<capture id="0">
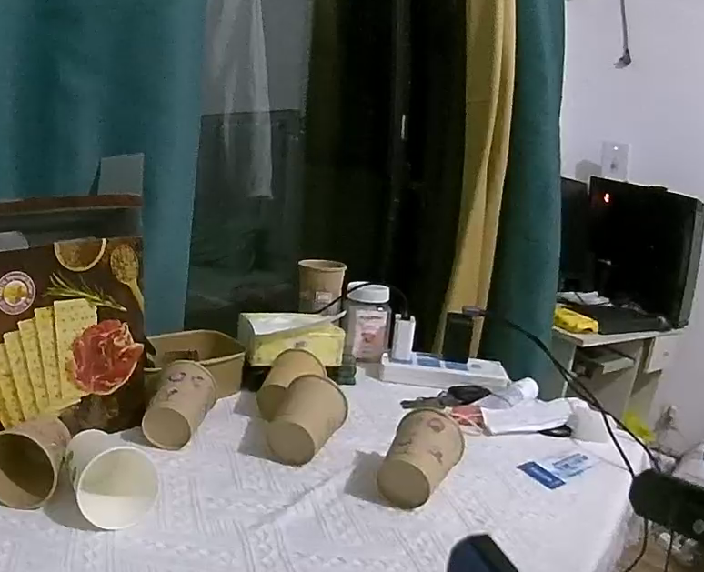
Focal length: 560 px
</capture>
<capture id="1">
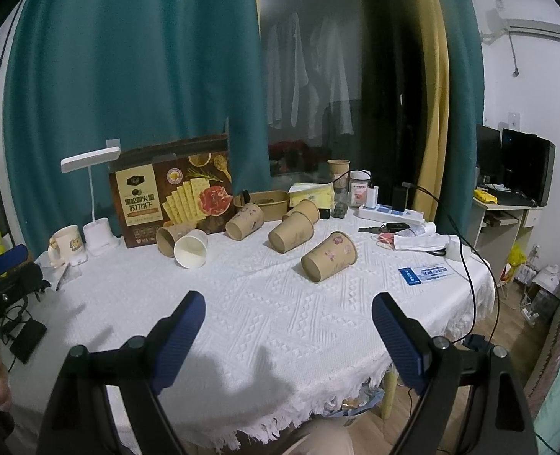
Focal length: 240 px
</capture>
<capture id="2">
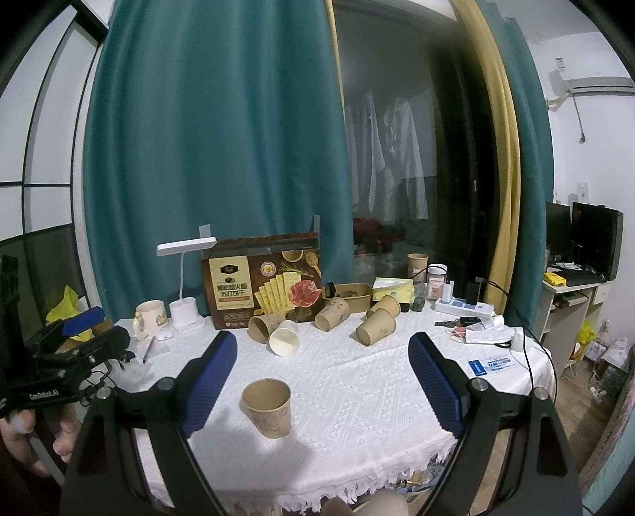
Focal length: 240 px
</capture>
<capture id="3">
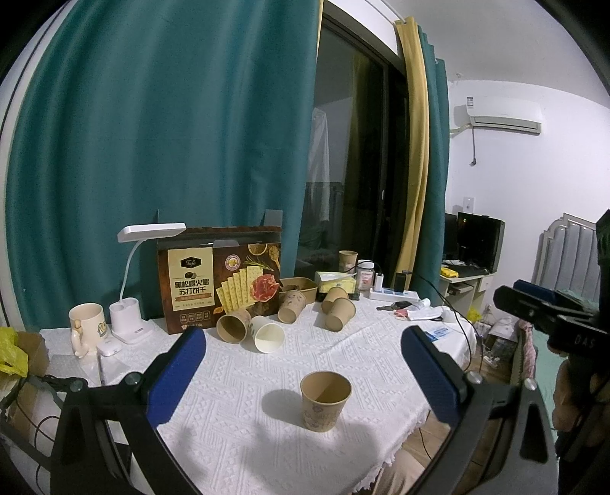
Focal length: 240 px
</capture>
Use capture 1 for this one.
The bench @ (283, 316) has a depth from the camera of 1.1 feet.
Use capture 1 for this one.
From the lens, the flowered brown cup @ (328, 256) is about 1.3 feet away.
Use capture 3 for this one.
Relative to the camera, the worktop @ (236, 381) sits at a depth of 1.3 feet.
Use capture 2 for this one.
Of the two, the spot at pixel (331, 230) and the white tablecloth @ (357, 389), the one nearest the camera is the white tablecloth @ (357, 389).
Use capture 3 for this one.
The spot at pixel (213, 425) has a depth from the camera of 0.9 feet.
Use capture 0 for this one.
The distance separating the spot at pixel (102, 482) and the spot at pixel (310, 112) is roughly 4.1 feet.
